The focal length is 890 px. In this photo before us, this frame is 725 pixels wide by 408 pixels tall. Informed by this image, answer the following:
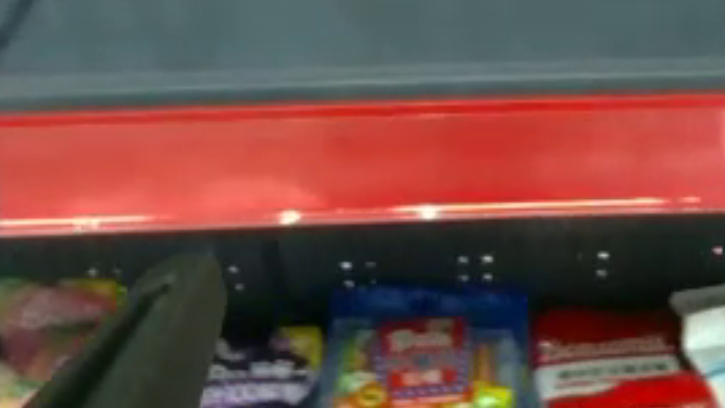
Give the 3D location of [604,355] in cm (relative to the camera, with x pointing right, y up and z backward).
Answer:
(19.1, -12.0, -67.6)

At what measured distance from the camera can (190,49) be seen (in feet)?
1.072

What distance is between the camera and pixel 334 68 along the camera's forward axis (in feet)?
1.003

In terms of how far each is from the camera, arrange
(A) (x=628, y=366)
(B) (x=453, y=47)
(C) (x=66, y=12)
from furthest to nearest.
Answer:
(A) (x=628, y=366) → (C) (x=66, y=12) → (B) (x=453, y=47)

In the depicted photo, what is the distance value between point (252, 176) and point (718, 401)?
444 millimetres

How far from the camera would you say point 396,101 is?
0.296m

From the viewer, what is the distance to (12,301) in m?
0.772

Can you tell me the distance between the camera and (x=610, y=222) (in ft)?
2.279

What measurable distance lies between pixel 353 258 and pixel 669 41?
1.490ft

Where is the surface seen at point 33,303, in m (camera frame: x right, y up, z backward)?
(-0.263, -0.085, -0.769)

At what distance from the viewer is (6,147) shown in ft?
1.028

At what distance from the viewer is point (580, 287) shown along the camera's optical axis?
29.07 inches

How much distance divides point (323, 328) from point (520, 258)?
0.571 ft

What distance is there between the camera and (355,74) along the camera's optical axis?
30.2 cm

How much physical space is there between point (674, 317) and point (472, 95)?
19.20 inches

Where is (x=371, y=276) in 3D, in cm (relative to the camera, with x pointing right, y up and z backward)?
(0.9, -6.2, -73.8)

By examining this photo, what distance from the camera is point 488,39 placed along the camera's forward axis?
0.314m

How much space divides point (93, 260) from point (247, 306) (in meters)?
0.125

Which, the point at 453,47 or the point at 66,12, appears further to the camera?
the point at 66,12

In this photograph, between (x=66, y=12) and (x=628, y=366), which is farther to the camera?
(x=628, y=366)

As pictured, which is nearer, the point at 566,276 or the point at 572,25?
the point at 572,25

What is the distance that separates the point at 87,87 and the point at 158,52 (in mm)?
28

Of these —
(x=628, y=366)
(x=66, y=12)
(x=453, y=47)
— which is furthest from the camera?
(x=628, y=366)
